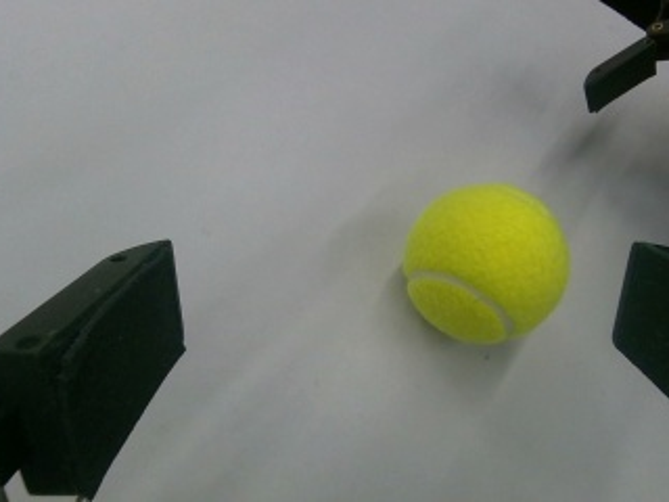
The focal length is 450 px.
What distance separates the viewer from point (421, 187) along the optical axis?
24.4 cm

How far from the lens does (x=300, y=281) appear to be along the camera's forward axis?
20.1cm

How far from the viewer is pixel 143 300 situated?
0.267ft

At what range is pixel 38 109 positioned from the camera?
0.209m

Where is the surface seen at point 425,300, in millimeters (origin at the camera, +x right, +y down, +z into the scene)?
(36, 19, 177)

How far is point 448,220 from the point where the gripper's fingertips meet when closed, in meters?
0.066

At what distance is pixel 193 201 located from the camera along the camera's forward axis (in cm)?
20.7

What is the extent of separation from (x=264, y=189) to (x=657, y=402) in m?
0.219

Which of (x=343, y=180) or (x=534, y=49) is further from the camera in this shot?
(x=534, y=49)

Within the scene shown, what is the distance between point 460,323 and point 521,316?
0.86 inches

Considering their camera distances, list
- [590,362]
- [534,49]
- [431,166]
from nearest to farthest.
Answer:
[590,362], [431,166], [534,49]

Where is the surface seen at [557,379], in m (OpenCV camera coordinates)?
(0.105, 0.061, 0.209)

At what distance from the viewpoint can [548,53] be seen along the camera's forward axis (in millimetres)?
331

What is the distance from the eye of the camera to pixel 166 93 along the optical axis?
231 mm

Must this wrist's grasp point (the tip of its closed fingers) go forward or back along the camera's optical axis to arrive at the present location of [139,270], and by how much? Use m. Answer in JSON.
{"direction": "back", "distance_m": 0.031}

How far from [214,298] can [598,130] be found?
0.278m

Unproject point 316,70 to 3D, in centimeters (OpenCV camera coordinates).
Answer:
(-1.0, -10.6, 26.4)

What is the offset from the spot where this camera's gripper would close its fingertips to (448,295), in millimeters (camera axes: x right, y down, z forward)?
(28, 10, 55)

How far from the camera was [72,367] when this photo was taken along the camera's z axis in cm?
6.2

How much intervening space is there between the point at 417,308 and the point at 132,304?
5.28 inches

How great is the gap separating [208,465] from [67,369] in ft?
0.383

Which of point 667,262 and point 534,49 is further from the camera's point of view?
point 534,49

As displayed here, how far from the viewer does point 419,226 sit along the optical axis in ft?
0.593

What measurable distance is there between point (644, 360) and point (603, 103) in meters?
0.225

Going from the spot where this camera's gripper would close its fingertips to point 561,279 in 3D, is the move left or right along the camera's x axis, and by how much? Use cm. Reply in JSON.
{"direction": "right", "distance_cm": 7.1}

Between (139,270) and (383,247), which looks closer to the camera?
(139,270)

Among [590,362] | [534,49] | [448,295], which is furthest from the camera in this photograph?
[534,49]
